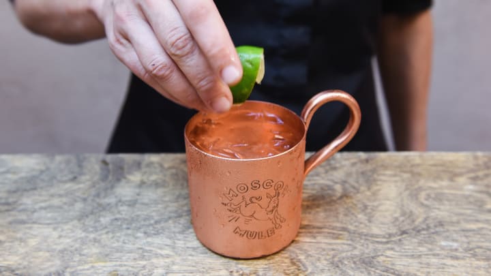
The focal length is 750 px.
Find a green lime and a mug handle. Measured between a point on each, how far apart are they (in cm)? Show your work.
Green lime: pixel (249, 71), depth ≈ 49.6 cm
Mug handle: pixel (342, 135), depth ≈ 53.7 cm
Gap in the image plane ≈ 8.0 cm
Depth gap = 53.7 − 49.6 = 4.1 cm
Total distance = √(gap in the image plane² + depth gap²) = √(8.0² + 4.1²) = 9.0 cm
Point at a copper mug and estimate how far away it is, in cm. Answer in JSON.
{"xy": [257, 185], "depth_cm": 49.3}
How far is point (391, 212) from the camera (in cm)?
56.8
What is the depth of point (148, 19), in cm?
48.4
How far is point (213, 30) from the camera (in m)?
0.459
